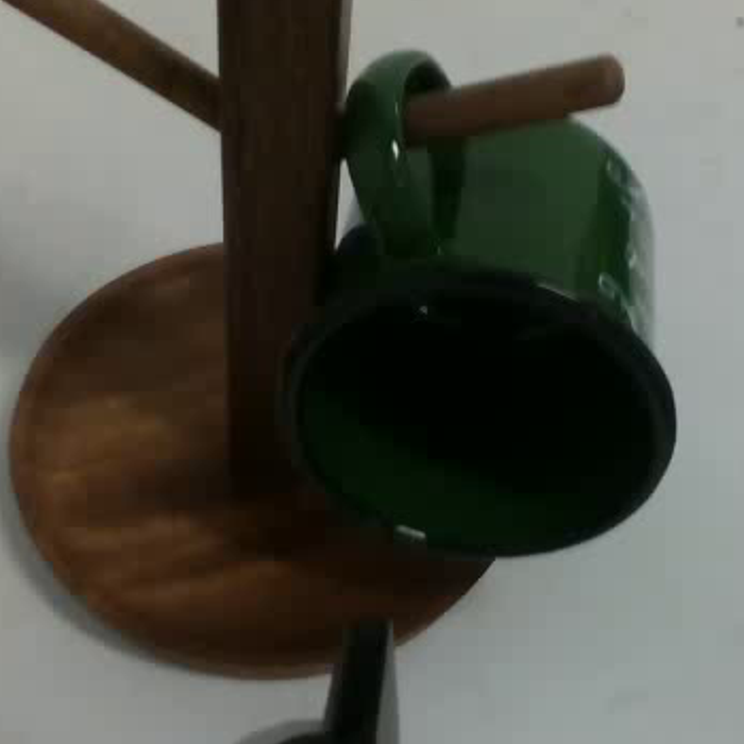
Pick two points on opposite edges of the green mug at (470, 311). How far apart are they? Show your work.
Physical span ≈ 7.1 cm
Edges: (327, 280), (649, 351)
Apparent span = sqrt((649 - 327)^2 + (351 - 280)^2) = 330 px
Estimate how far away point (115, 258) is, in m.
0.402
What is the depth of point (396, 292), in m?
0.262
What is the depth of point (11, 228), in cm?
40.1
